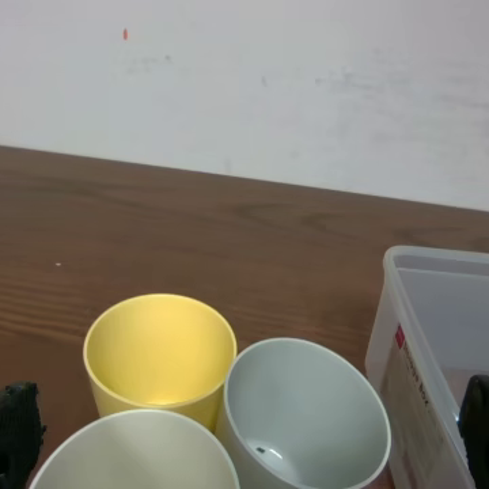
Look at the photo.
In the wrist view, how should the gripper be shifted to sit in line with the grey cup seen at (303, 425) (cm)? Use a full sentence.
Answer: Centering the claw on the grey cup seen at (303, 425) means moving it 3.6 centimeters right and 13.1 centimeters down.
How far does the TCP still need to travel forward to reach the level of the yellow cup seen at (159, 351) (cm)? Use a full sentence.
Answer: The approach-axis offset between the TCP and the yellow cup seen at (159, 351) is 13.8 centimeters.
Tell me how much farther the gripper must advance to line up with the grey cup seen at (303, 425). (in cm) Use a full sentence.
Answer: Along the gripper's pointing direction, the grey cup seen at (303, 425) lies ahead of the fingertips by 10.9 centimeters.
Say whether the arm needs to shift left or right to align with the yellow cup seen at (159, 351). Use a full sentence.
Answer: In the photo, the yellow cup seen at (159, 351) is found to the left of the gripper.
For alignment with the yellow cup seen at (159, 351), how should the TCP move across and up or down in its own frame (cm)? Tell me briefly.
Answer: You'd move 4.9 centimeters left and 10.1 centimeters down.
